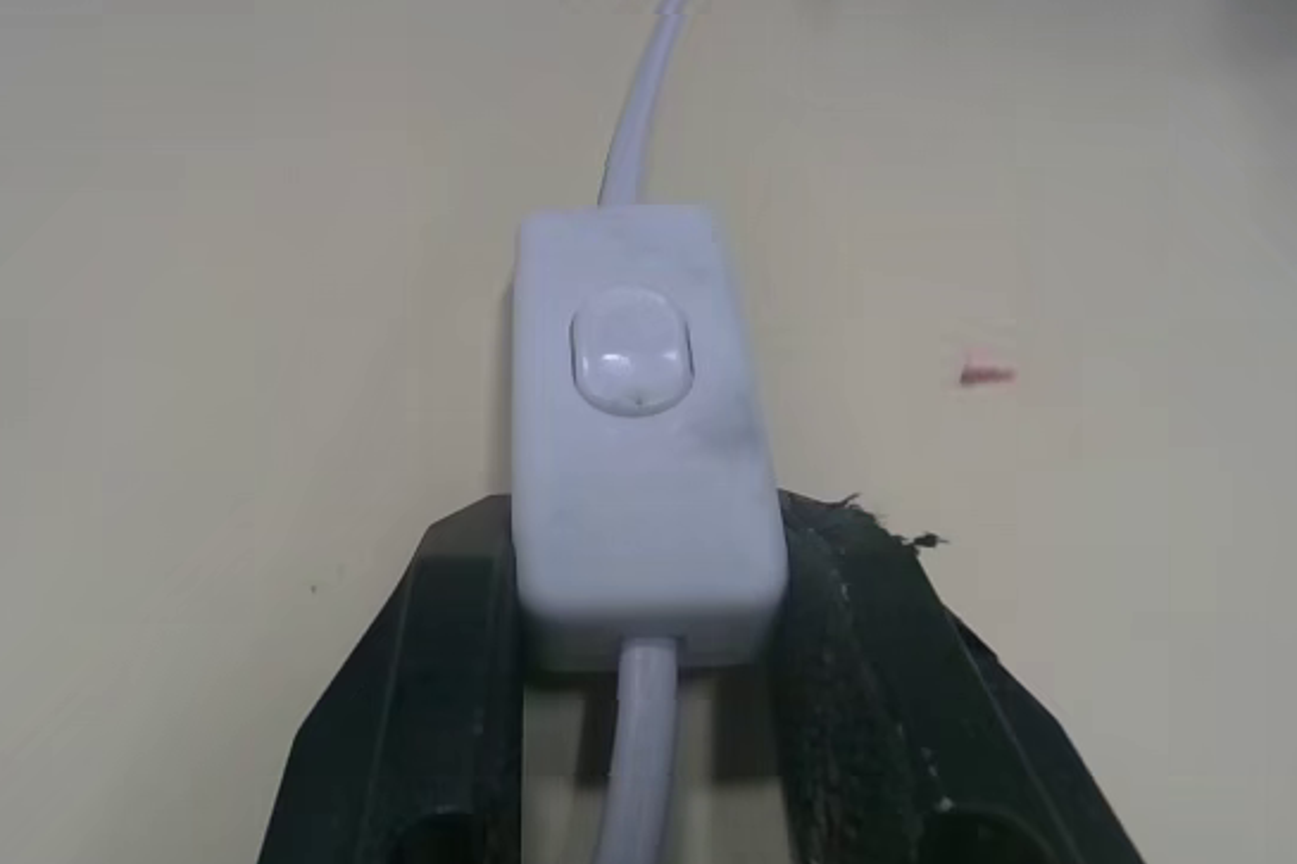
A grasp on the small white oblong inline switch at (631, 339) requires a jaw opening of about 0.01 metres.
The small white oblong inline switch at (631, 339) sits 0.09 metres from the camera.
